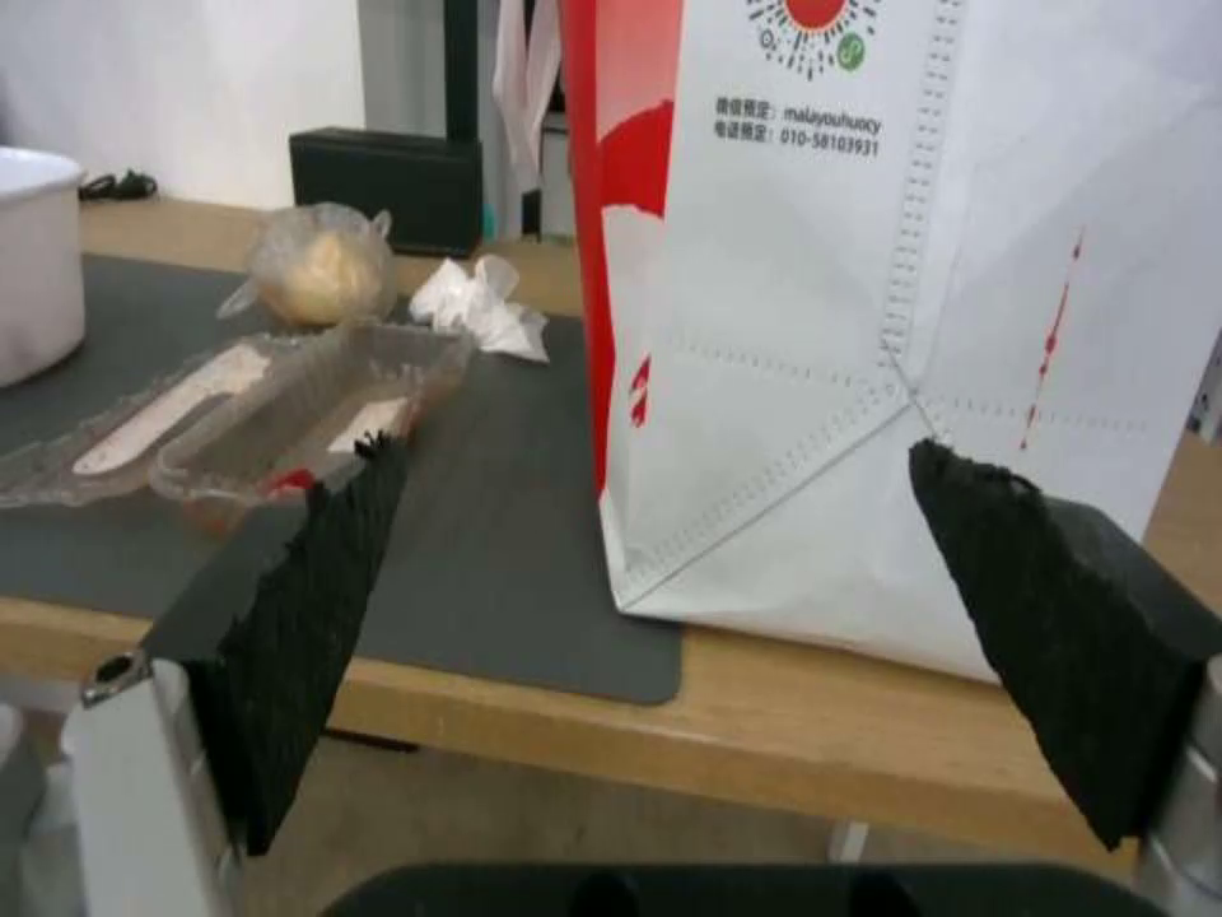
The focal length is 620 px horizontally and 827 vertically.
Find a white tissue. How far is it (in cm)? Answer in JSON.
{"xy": [452, 301], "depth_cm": 53.7}
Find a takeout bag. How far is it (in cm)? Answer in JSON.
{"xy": [876, 224], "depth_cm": 22.2}
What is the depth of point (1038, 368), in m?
0.226
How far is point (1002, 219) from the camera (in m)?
0.216
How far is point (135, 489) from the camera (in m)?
0.311
